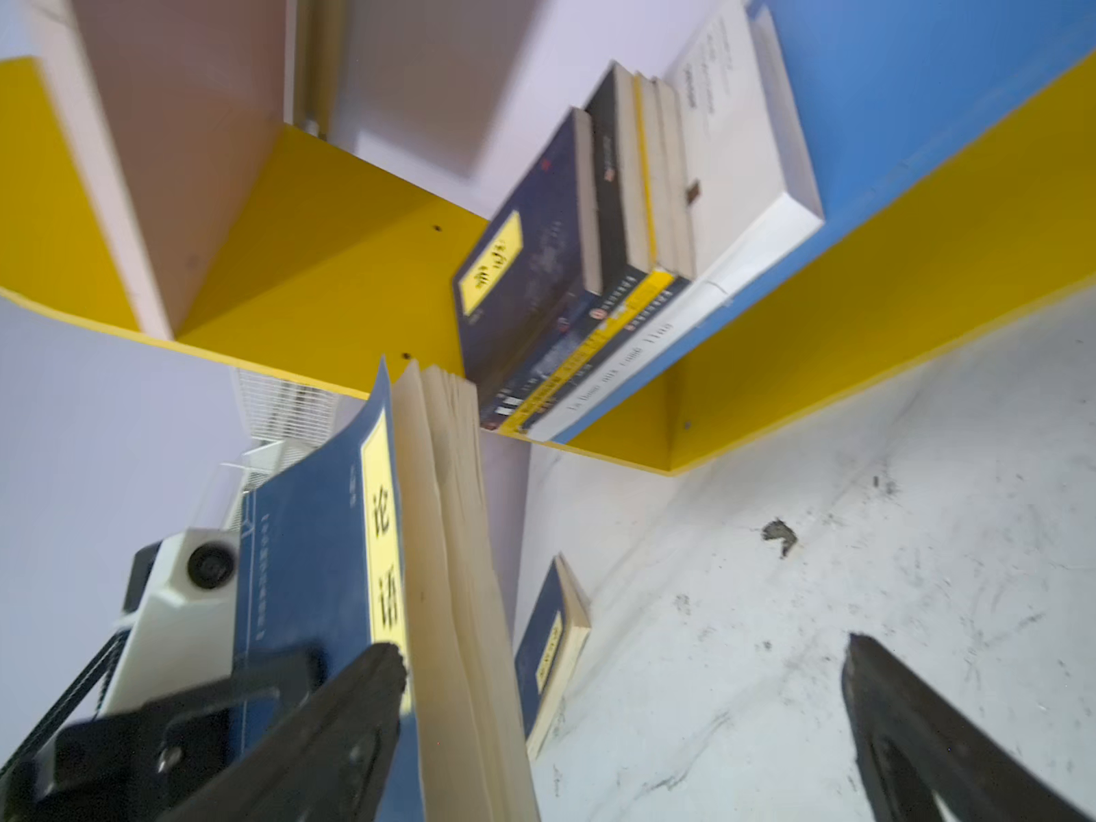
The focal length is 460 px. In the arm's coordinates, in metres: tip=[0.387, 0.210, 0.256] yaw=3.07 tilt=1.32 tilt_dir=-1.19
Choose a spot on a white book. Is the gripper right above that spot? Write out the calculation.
White book: at (753, 195)
Where the gripper would land: (1091, 687)
Gap right in the image: about 0.018 m (as if seen from straight overhead; perspective puts the point's pixel left of the landing spot)
Gap up in the image: about 0.173 m
Image right, in the arm's axes = (cos(yaw), sin(yaw)) = (cos(3.07), sin(3.07)) = (-0.997, 0.072)
Image up, in the arm's axes = (-sin(yaw), cos(yaw)) = (-0.072, -0.997)
Move = gap right * image right + gap up * image up = 0.018 * (-0.997, 0.072) + 0.173 * (-0.072, -0.997) = (-0.030, -0.171) m
Target = tip + move = (0.387, 0.210) + (-0.030, -0.171) = (0.357, 0.039) m
Length of the move = sqrt((-0.030)^2 + (-0.171)^2) = 0.174 m
Lined up (within 0.02 m)? 0.174 >= 0.02, so no
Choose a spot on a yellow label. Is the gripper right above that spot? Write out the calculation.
Yellow label: at (502, 249)
Where the gripper would land: (1091, 687)
Gap right in the image: about -0.142 m
Gap up in the image: about 0.261 m
Image right, in the arm's axes = (cos(yaw), sin(yaw)) = (cos(3.07), sin(3.07)) = (-0.997, 0.072)
Image up, in the arm's axes = (-sin(yaw), cos(yaw)) = (-0.072, -0.997)
Move = gap right * image right + gap up * image up = -0.142 * (-0.997, 0.072) + 0.261 * (-0.072, -0.997) = (0.123, -0.270) m
Target = tip + move = (0.387, 0.210) + (0.123, -0.270) = (0.510, -0.060) m
Length of the move = sqrt(0.123^2 + (-0.270)^2) = 0.297 m
Lined up (within 0.02 m)? 0.297 >= 0.02, so no
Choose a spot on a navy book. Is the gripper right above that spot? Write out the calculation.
Navy book: at (319, 594)
Where the gripper would land: (1091, 687)
Gap right in the image: about -0.127 m
Gap up in the image: about 0.030 m
Image right, in the arm's axes = (cos(yaw), sin(yaw)) = (cos(3.07), sin(3.07)) = (-0.997, 0.072)
Image up, in the arm's axes = (-sin(yaw), cos(yaw)) = (-0.072, -0.997)
Move = gap right * image right + gap up * image up = -0.127 * (-0.997, 0.072) + 0.030 * (-0.072, -0.997) = (0.124, -0.039) m
Target = tip + move = (0.387, 0.210) + (0.124, -0.039) = (0.511, 0.171) m
Length of the move = sqrt(0.124^2 + (-0.039)^2) = 0.130 m
Lined up (within 0.02 m)? 0.130 >= 0.02, so no
